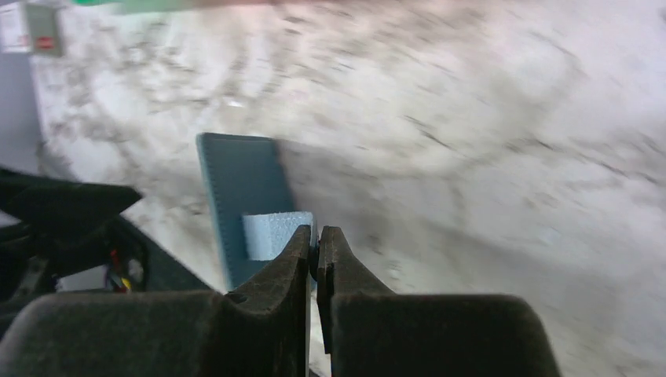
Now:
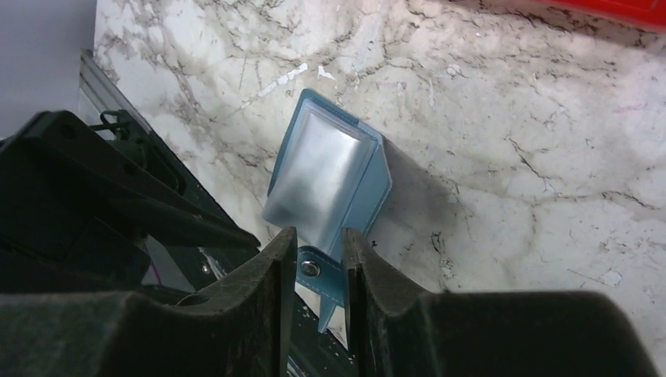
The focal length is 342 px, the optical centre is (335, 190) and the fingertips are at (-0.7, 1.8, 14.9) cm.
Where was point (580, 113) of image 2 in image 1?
[461, 70]
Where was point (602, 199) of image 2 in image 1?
[511, 152]
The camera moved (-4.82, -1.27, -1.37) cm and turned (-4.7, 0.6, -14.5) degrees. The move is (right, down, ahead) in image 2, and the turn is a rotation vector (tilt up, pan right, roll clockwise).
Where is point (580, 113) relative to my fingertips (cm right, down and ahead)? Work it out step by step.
Same point in image 1: (461, 70)
Lens distortion: small
Without the rotation = (461, 70) rotated by (4.7, -0.6, 14.5) degrees = (491, 75)
Disparity in x = 491 - 580 = -89 px
Pixels from centre = 491 - 335 = 156 px
Depth = (focal length * move right - pixels from centre * move ahead) / disparity = (342 * (-4.82) - 156 * (-1.37)) / (-89) = (-1648.44 - (-213.72)) / (-89) = -1434.72 / (-89) = 16.1 cm
Right of the camera: about 11.7 cm
Down from the camera: about -3.7 cm
Offset = (right, down, depth) - fingertips = (11.7, -3.7, 16.1) - (-0.7, 1.8, 14.9) = (12.4, -5.5, 1.2) cm
Would closing now pinch that exact spot? no
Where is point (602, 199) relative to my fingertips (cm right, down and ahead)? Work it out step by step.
Same point in image 1: (511, 152)
Lens distortion: small
Without the rotation = (511, 152) rotated by (4.7, -0.6, 14.5) degrees = (515, 169)
Disparity in x = 515 - 602 = -87 px
Pixels from centre = 515 - 335 = 180 px
Depth = (focal length * move right - pixels from centre * move ahead) / disparity = (342 * (-4.82) - 180 * (-1.37)) / (-87) = (-1648.44 - (-246.6)) / (-87) = -1401.84 / (-87) = 16.1 cm
Right of the camera: about 12.8 cm
Down from the camera: about 0.4 cm
Offset = (right, down, depth) - fingertips = (12.8, 0.4, 16.1) - (-0.7, 1.8, 14.9) = (13.5, -1.4, 1.2) cm
Would closing now pinch that exact spot? no
